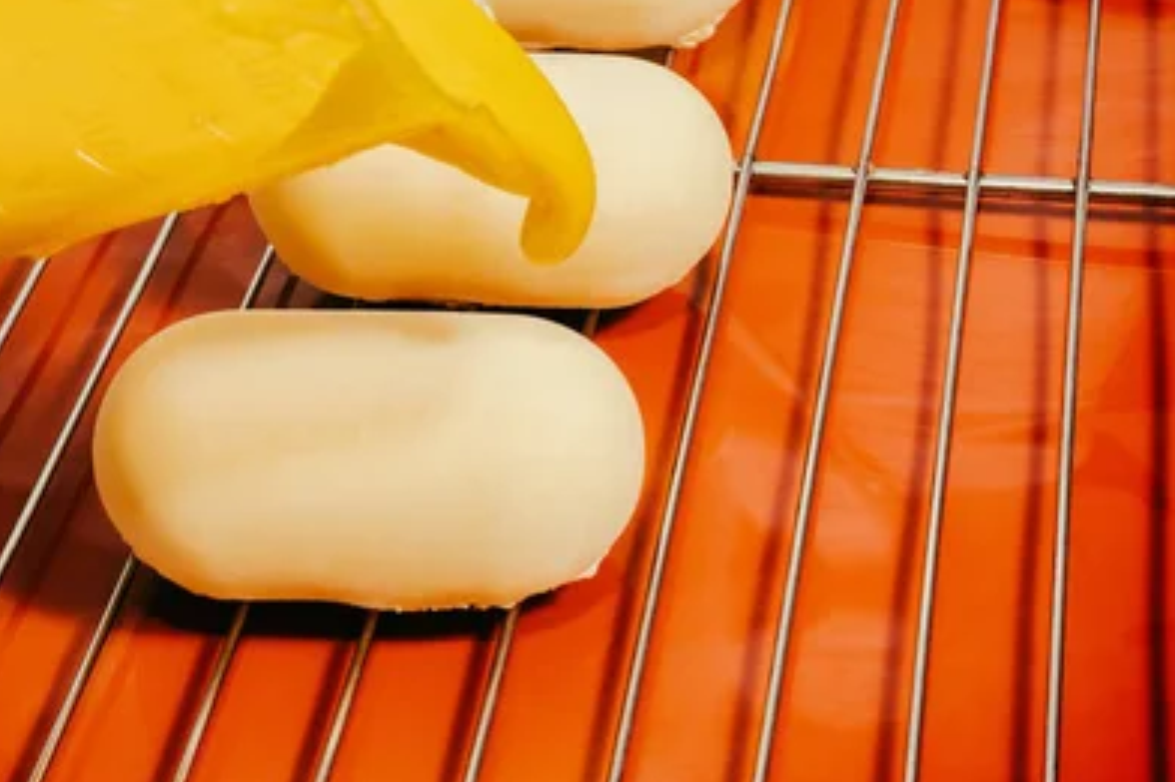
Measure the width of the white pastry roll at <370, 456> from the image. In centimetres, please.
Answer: ~5.0 cm.
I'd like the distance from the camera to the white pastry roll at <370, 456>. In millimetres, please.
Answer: ~447 mm.
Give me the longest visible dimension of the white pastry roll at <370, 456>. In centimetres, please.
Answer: ~9.3 cm.
